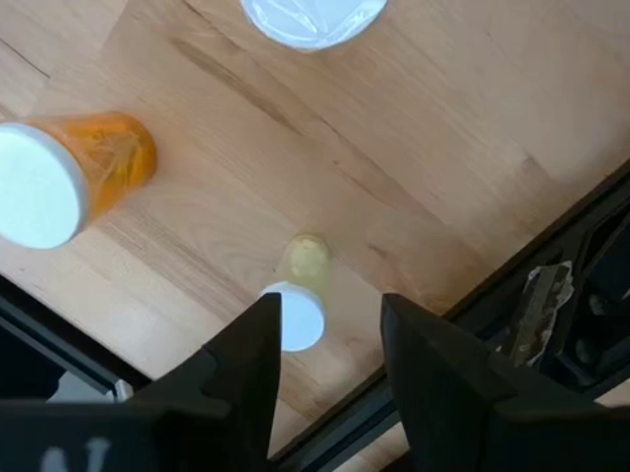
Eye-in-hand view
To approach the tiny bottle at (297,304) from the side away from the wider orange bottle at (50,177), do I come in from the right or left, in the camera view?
right
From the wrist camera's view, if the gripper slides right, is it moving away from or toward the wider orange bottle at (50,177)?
away from
